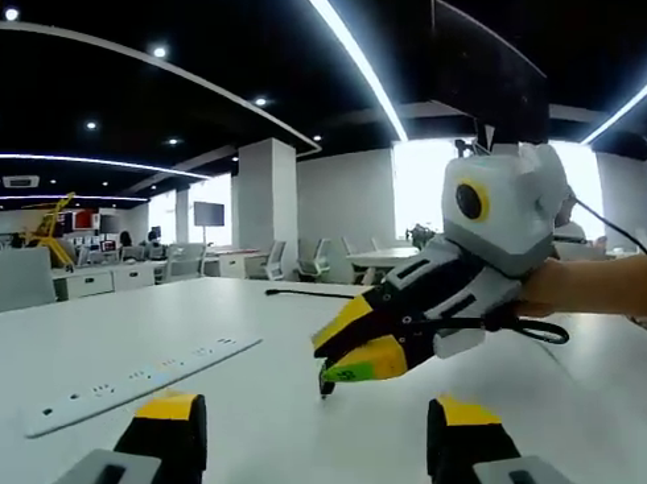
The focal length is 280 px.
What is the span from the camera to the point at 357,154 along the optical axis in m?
5.162

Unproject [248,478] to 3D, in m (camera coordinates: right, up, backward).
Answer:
(-0.039, -0.126, -0.106)

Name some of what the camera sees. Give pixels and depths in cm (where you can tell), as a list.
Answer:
- dark monitor [489, 73]
- white power strip [139, 384]: 18.8 cm
- small dark USB plug [326, 387]

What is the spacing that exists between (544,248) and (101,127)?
15.810 ft

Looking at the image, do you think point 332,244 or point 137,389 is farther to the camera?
point 332,244

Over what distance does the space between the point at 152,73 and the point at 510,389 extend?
11.699 ft

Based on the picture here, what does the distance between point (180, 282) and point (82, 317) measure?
48.3 cm

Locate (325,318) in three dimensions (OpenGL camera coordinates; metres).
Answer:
(0.004, -0.123, -0.437)

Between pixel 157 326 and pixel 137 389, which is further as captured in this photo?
pixel 157 326

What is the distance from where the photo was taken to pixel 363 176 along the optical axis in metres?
5.109

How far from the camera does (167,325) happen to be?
0.380 metres

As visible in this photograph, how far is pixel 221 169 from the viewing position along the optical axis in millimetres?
5949

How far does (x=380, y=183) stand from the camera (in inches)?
195.40

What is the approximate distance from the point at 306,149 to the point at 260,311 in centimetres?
512.1

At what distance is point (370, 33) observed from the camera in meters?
2.127

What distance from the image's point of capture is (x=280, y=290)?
66.2 centimetres

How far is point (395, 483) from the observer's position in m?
0.101

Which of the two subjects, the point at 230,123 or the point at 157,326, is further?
the point at 230,123
